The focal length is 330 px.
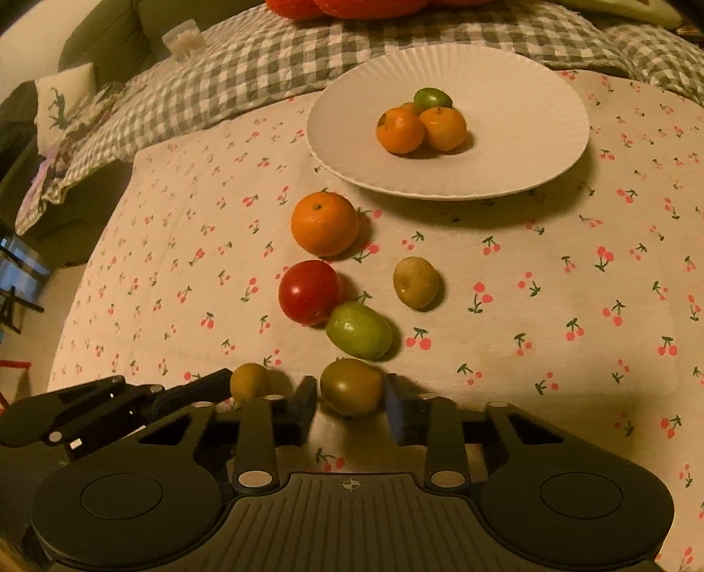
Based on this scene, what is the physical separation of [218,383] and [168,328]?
0.10 meters

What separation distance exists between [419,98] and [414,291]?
17.3cm

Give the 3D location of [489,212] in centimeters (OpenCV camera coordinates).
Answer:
(8.7, -5.9, 19.2)

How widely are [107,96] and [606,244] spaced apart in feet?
3.79

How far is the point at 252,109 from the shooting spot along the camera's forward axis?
341 mm

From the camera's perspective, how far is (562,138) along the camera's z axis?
166 millimetres

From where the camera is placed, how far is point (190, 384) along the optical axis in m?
0.16

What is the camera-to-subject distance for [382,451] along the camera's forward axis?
0.15m

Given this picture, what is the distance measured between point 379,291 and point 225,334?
0.362 feet

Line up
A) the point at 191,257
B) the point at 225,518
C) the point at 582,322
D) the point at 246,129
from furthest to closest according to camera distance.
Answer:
the point at 246,129 → the point at 191,257 → the point at 582,322 → the point at 225,518

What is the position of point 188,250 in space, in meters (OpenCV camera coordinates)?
(-0.149, -0.049, 0.269)

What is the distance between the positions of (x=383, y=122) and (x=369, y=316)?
14.0 centimetres

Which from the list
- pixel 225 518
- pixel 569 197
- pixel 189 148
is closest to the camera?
pixel 225 518

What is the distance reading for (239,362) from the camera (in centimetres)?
20.4

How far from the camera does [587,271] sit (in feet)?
0.52

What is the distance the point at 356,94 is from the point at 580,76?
0.23 meters

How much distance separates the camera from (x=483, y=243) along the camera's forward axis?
18.4 centimetres

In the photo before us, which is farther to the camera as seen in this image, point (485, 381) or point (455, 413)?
point (485, 381)

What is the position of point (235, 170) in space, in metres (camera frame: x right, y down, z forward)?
(-0.119, -0.136, 0.299)

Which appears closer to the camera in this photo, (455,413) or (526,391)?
(455,413)

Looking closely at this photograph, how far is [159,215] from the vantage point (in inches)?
12.41

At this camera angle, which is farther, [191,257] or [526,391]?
[191,257]

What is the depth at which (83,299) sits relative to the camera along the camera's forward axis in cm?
31.0
